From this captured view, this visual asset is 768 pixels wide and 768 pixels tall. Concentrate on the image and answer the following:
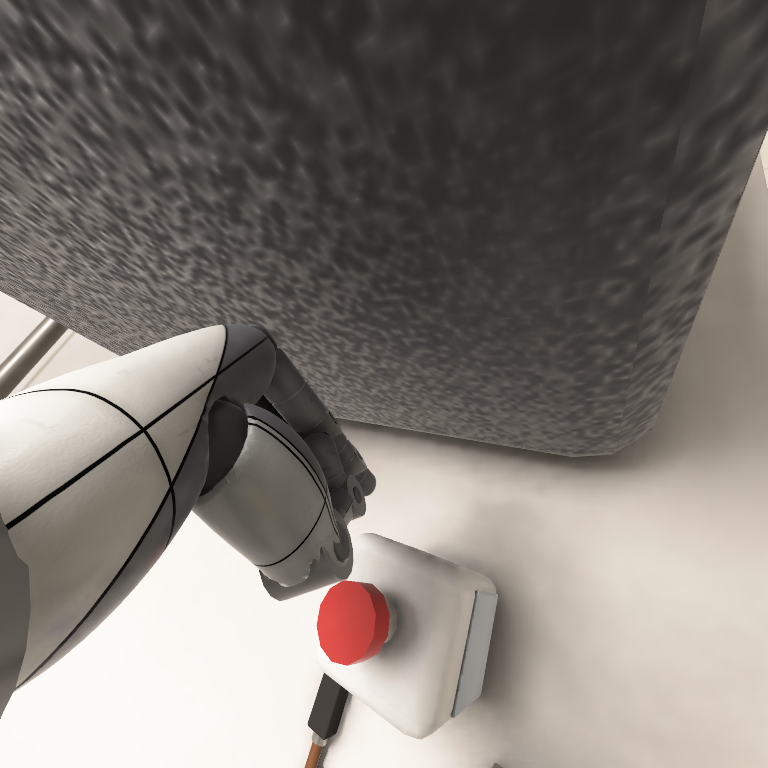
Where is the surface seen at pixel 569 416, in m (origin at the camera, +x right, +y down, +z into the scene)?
(0.123, 0.022, 0.216)

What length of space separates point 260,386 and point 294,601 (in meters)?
0.371

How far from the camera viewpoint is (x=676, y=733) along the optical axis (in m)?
0.211

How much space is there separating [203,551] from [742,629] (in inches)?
22.68

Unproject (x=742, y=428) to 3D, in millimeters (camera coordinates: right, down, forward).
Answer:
(302, 37, 273)

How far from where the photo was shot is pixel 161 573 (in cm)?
49.4

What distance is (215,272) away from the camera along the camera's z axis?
8.16 inches

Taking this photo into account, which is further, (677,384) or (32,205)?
(677,384)

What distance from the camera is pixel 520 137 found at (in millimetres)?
90

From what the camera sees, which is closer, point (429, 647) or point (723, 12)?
point (723, 12)

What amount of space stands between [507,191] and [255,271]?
14.5 centimetres

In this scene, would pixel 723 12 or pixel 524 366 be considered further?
pixel 524 366

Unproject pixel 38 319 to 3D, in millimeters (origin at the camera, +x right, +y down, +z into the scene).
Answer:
(-1157, -216, 1087)

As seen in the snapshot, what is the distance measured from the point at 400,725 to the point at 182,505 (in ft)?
0.673

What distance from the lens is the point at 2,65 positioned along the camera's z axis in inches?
4.97

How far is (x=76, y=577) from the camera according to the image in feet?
0.151

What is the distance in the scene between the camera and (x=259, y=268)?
0.187 metres

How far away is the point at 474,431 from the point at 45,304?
0.551m

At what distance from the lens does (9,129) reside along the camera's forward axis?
15.6cm

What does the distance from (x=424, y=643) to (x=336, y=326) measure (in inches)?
7.83

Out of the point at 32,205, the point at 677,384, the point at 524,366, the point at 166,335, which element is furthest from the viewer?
the point at 166,335

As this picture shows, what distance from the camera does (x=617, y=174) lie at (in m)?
0.094

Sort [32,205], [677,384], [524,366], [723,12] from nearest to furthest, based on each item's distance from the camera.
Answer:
[723,12]
[524,366]
[32,205]
[677,384]
